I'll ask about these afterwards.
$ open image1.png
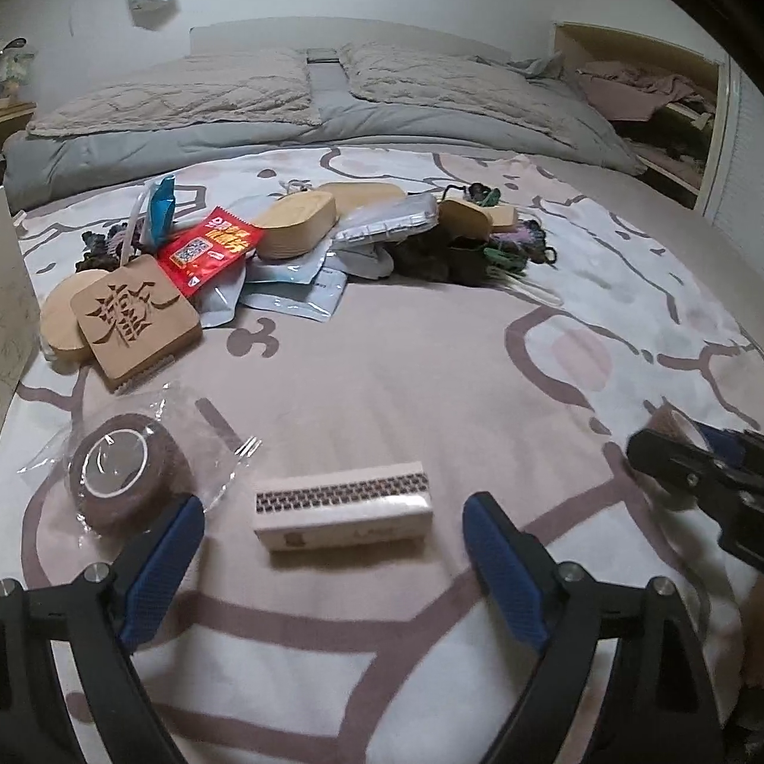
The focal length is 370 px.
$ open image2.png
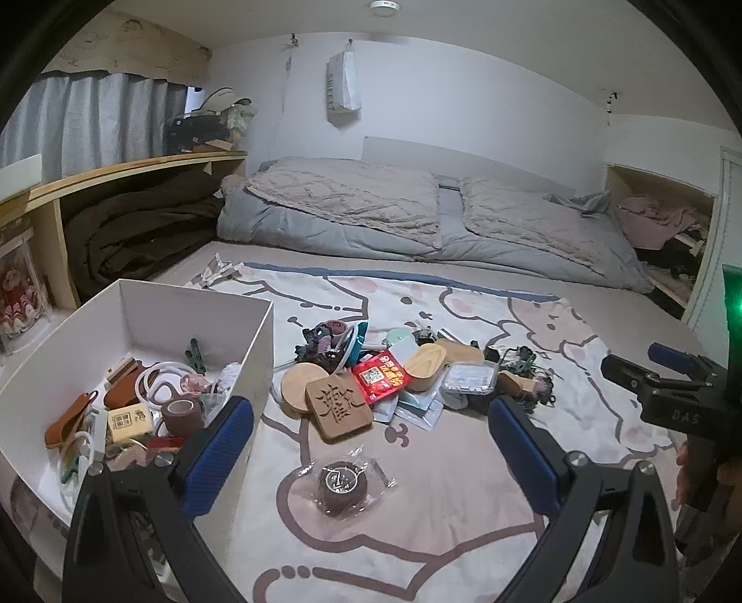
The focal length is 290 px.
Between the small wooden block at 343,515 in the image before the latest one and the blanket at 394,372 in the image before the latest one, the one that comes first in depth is the small wooden block.
